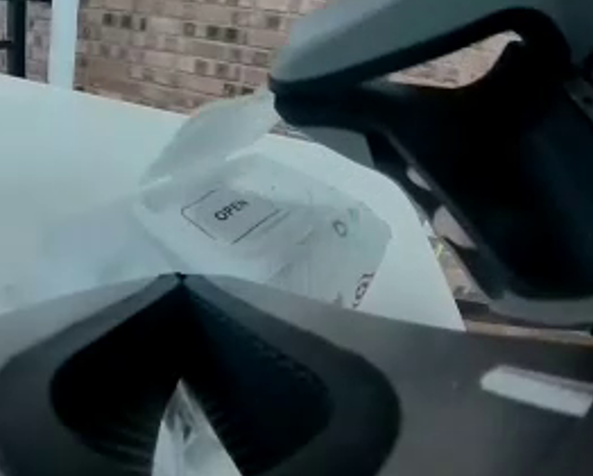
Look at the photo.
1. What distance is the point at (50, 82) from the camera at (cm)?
86.8 centimetres
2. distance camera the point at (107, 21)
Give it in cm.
89.7 centimetres
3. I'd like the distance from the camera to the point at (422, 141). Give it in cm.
10.2 centimetres
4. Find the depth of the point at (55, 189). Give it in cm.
22.9 centimetres
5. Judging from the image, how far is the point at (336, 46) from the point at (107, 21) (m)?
1.238 metres
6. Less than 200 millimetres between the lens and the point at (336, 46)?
yes
